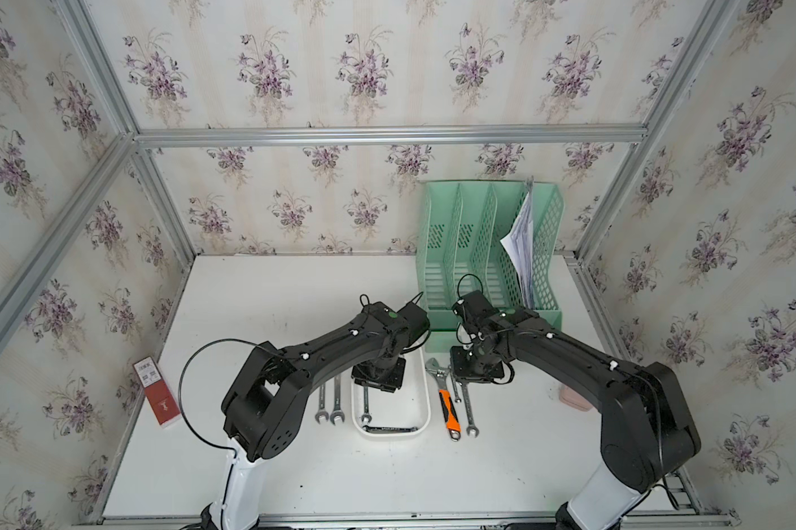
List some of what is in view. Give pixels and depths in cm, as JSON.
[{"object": "silver open end wrench", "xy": [472, 428], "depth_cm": 89.3}, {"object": "silver wrench at tray bottom", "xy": [371, 429], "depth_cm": 89.2}, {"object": "white papers in organizer", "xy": [519, 240], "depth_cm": 88.3}]
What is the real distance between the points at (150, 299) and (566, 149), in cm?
112.8
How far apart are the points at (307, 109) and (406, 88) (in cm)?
23.0
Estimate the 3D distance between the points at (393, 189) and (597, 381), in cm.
75.6
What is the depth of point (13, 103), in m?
0.666
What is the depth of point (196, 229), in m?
1.191
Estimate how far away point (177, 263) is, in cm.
121.7
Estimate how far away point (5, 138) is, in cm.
65.2
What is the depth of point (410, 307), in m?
0.775
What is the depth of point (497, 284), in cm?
116.1
